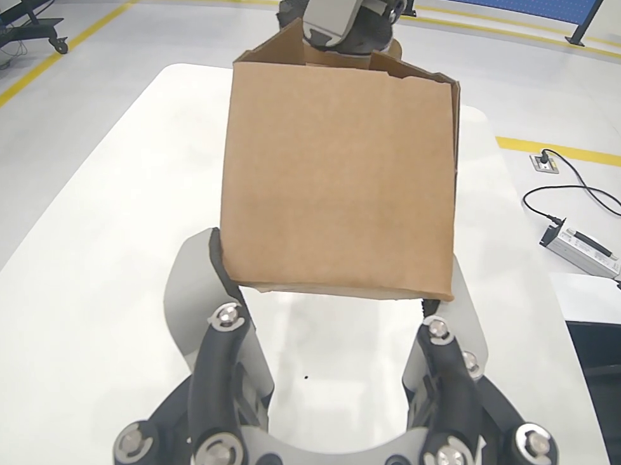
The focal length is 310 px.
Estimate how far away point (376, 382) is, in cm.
26.8
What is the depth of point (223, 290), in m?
0.094
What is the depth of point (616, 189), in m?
1.391
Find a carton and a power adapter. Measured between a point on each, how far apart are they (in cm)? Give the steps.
Carton: pixel (338, 175), depth ≈ 10.5 cm
Power adapter: pixel (583, 245), depth ≈ 109.0 cm
Offset in the image plane ≈ 91.4 cm
Depth offset = 109.0 − 10.5 = 98.5 cm
Straight-line distance = √(offset in the image plane² + depth offset²) = √(91.4² + 98.5²) = 134.4 cm
